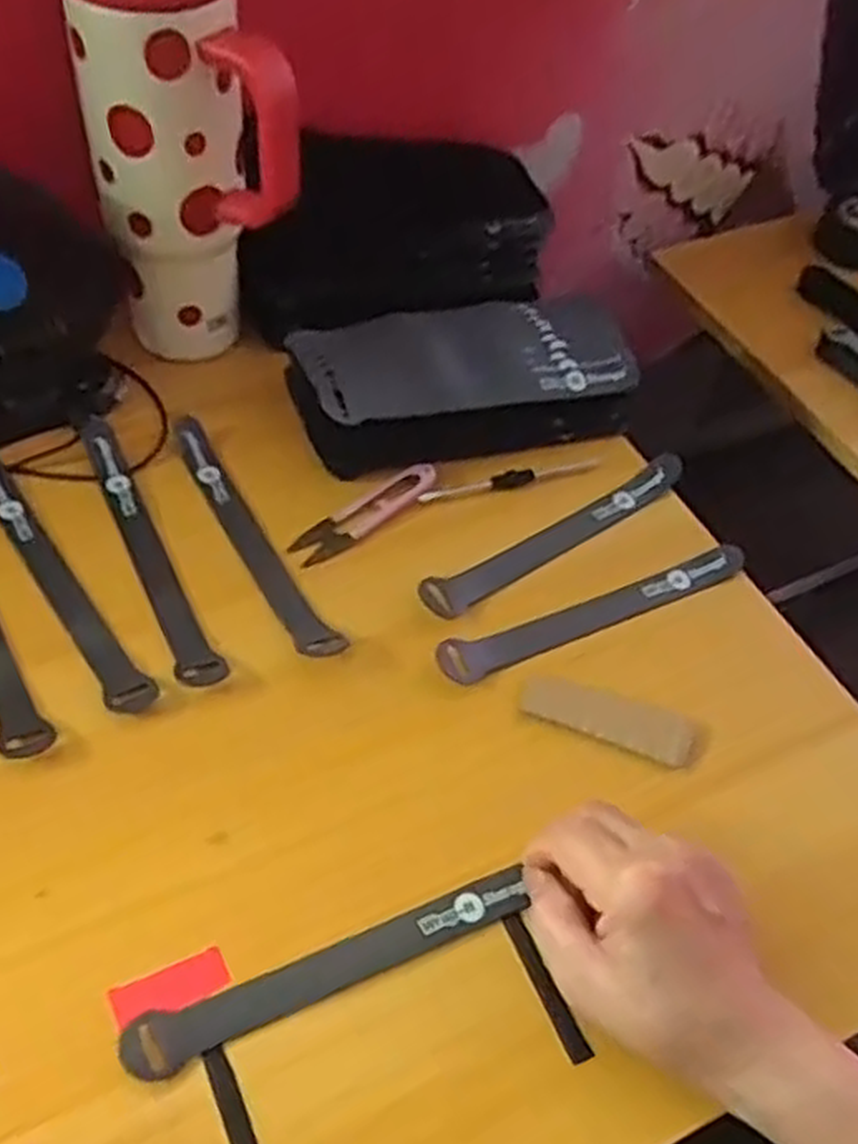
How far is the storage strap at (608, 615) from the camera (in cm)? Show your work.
Endpoints: (439, 669), (744, 564)
Actual size ≈ 17.6 cm
Size in pixels = √((744 − 439)² + (669 − 564)²) = 323 px
Focal length ≈ 940 px
Distance = focal length × actual size / size in pixels = 940 × 17.6 / 323 = 51.2 cm
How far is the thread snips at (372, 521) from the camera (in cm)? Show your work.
Endpoints: (295, 556), (437, 470)
Actual size ≈ 9.5 cm
Size in pixels = √((437 − 295)² + (556 − 470)²) = 166 px
Distance = focal length × actual size / size in pixels = 940 × 9.5 / 166 = 53.8 cm
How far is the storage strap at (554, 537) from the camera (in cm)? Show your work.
Endpoints: (425, 608), (681, 472)
Actual size ≈ 16.7 cm
Size in pixels = √((681 − 425)² + (608 − 472)²) = 290 px
Distance = focal length × actual size / size in pixels = 940 × 16.7 / 290 = 54.1 cm
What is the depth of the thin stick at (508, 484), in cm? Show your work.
Endpoints: (423, 494), (595, 467)
Actual size ≈ 10.5 cm
Size in pixels = √((595 − 423)² + (494 − 467)²) = 174 px
Distance = focal length × actual size / size in pixels = 940 × 10.5 / 174 = 56.7 cm
